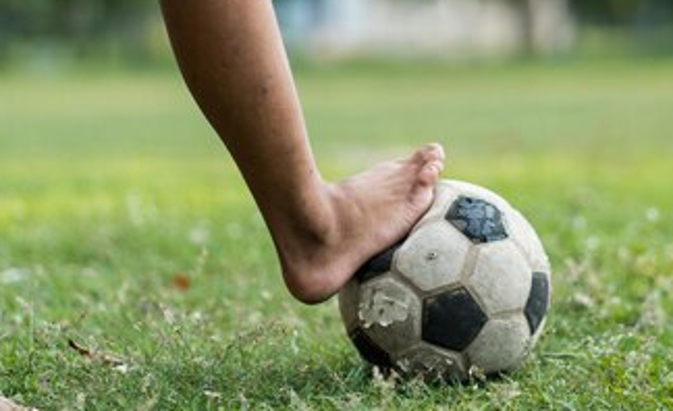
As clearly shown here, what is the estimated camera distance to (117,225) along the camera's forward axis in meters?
5.89

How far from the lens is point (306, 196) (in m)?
2.85

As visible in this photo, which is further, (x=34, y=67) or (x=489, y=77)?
(x=34, y=67)

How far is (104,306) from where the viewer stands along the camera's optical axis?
3.99 metres

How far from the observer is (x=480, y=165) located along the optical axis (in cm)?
881

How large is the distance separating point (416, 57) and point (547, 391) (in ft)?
141

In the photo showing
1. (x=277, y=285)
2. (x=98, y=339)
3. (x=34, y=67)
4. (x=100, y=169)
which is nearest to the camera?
(x=98, y=339)

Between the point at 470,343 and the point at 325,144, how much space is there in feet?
26.3

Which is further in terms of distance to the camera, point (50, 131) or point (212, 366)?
point (50, 131)

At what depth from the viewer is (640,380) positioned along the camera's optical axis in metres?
2.97

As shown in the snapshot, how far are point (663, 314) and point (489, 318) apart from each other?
2.79 feet

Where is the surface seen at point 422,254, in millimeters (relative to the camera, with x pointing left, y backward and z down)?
(-169, -3067, 96)

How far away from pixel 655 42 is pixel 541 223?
48.0 m

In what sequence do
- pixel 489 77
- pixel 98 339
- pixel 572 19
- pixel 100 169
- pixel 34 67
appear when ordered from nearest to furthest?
pixel 98 339 → pixel 100 169 → pixel 489 77 → pixel 34 67 → pixel 572 19

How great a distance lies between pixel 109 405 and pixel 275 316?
1.08 metres

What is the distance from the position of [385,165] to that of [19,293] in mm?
1533

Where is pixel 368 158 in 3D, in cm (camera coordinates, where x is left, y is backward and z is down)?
(-19, -928, -28)

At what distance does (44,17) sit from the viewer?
174ft

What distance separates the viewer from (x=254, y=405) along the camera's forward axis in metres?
2.83

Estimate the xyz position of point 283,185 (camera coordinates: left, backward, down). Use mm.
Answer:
(95, -2829, -36)

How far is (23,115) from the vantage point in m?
17.7

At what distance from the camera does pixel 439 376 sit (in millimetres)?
3045

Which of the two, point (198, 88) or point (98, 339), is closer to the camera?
point (198, 88)
